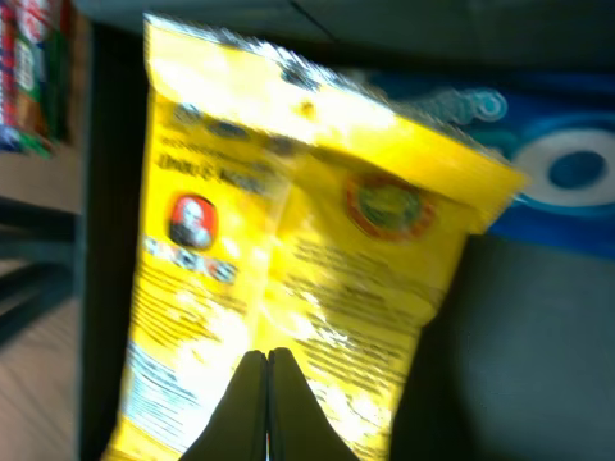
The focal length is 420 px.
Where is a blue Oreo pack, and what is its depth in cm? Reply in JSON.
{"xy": [579, 127], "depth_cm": 11.2}
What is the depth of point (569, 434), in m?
0.15
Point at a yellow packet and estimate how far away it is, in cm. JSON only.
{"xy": [318, 200], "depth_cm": 12.3}
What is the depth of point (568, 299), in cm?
14.3
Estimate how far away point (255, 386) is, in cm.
7.6
